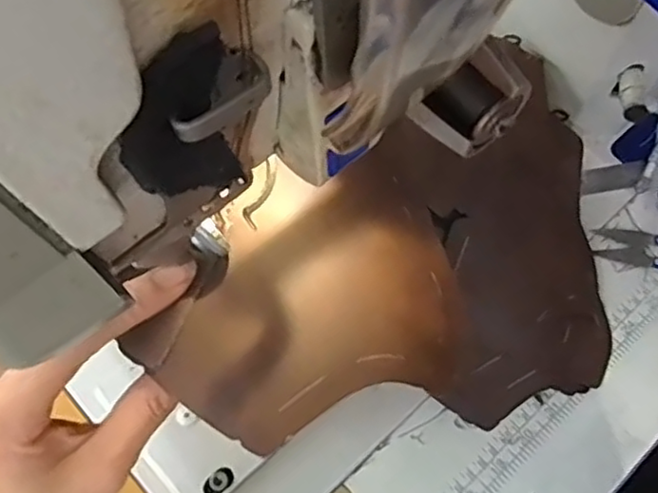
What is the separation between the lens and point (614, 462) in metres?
0.369

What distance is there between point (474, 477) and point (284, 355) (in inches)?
8.03

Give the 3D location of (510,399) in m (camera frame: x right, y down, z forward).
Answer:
(0.110, 0.093, 0.384)

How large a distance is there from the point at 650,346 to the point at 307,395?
27.4 cm

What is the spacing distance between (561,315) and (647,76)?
0.159 metres

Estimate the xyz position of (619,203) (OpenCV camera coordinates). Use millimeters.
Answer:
(204, -30, 439)

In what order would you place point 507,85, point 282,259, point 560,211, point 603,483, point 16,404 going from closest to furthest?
point 507,85, point 16,404, point 282,259, point 603,483, point 560,211

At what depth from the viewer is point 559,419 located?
1.263ft

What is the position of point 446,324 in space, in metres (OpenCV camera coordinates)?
(0.045, 0.030, 0.246)

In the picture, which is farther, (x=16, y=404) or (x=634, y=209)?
(x=634, y=209)

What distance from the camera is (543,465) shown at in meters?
0.375

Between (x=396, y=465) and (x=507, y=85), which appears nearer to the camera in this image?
(x=507, y=85)

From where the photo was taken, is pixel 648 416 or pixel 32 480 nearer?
pixel 32 480

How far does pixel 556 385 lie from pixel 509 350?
37mm

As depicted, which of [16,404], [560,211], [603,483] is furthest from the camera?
[560,211]

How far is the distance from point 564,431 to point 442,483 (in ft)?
0.264

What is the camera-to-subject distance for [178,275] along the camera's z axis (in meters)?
0.237

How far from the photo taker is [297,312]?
0.778ft

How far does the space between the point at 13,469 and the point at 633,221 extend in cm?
39.1

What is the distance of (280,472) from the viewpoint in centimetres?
38.8

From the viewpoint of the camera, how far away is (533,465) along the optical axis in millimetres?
376

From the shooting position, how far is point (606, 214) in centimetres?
44.4

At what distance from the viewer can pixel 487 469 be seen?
37.9cm
